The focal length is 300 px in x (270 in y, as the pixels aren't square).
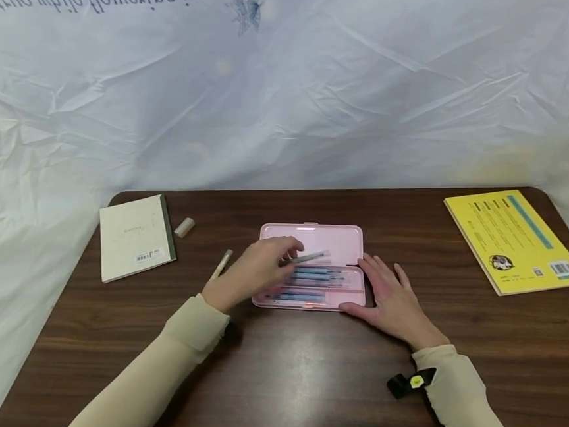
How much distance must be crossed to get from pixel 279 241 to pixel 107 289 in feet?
1.23

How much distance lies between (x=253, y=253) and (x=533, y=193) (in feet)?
2.08

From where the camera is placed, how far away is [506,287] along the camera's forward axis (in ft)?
1.70

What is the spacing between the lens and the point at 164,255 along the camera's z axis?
629 millimetres

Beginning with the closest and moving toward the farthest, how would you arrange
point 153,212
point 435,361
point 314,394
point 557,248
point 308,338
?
point 435,361 → point 314,394 → point 308,338 → point 557,248 → point 153,212

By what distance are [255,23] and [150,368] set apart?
1.698 feet

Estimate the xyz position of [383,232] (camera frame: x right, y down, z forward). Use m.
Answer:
(0.206, 0.043, 0.627)

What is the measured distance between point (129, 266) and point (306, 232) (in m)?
0.36

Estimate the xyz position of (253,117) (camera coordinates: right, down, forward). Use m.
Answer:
(-0.056, -0.193, 0.559)

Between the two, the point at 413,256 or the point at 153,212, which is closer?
the point at 413,256

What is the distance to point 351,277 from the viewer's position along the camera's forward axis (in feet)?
1.84

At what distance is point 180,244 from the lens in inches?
25.60

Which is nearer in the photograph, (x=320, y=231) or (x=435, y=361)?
(x=435, y=361)

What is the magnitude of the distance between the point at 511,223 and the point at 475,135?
226 millimetres

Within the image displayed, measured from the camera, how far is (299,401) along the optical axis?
0.46 metres

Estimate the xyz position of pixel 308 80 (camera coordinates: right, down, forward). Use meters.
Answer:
(0.037, -0.226, 0.468)

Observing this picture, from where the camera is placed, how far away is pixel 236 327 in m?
0.53

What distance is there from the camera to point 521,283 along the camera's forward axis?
51.9cm

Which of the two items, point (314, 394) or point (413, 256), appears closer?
point (314, 394)

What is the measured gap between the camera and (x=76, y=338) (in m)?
0.54

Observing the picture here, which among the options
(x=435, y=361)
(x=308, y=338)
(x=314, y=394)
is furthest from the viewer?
(x=308, y=338)

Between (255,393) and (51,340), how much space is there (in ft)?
1.23

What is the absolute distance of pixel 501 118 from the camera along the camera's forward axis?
487 mm
